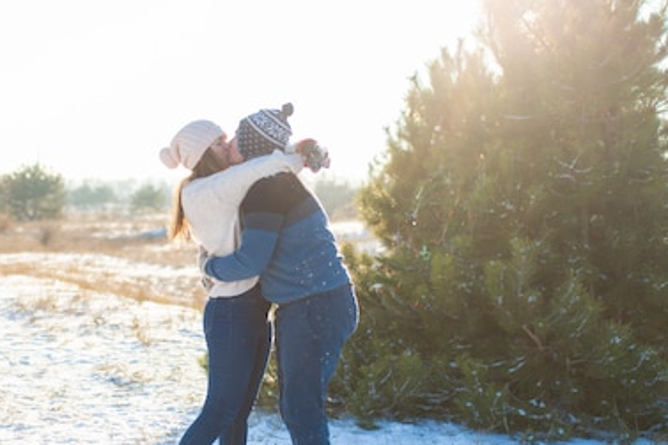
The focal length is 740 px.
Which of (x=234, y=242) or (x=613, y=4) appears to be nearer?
(x=234, y=242)

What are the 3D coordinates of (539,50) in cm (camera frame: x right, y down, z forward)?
(179, -151, 674)

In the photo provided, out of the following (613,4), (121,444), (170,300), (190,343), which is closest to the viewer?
(121,444)

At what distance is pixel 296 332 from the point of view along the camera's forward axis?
11.2 ft

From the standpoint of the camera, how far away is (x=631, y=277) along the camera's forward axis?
624 cm

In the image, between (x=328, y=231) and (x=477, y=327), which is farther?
(x=477, y=327)

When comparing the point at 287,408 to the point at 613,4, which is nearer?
the point at 287,408

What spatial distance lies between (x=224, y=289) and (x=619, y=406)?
4.05m

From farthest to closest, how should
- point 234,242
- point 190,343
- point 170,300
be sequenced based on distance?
point 170,300
point 190,343
point 234,242

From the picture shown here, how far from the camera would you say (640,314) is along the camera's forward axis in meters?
6.37

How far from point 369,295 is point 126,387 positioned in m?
2.98

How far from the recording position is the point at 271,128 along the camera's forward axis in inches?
132

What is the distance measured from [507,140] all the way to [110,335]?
6.51 metres

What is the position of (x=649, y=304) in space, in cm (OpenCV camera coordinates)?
(252, 66, 629)

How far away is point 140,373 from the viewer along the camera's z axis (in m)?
8.29

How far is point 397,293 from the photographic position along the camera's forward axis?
634 centimetres

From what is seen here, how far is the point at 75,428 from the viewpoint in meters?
6.03

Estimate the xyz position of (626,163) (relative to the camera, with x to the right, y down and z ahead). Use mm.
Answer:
(2286, -460, 6132)

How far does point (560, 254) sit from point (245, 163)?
3.75 metres

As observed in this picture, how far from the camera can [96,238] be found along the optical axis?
128 feet

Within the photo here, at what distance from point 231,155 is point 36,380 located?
557 centimetres

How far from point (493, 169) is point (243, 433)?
11.3 ft

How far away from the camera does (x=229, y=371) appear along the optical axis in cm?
345
